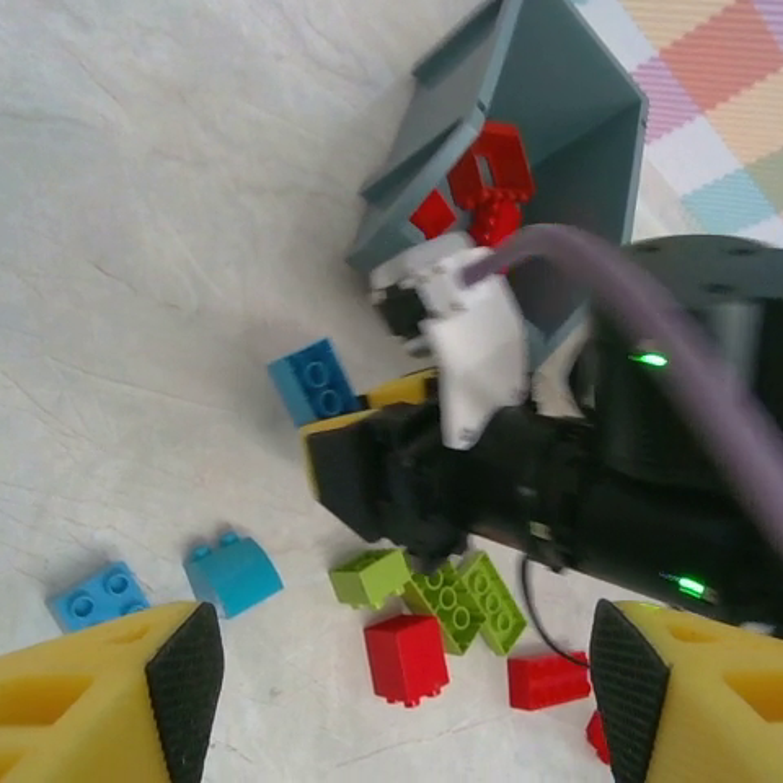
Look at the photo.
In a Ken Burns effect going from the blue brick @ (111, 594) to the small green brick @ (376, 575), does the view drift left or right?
Right
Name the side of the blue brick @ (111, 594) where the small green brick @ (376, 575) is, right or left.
Right
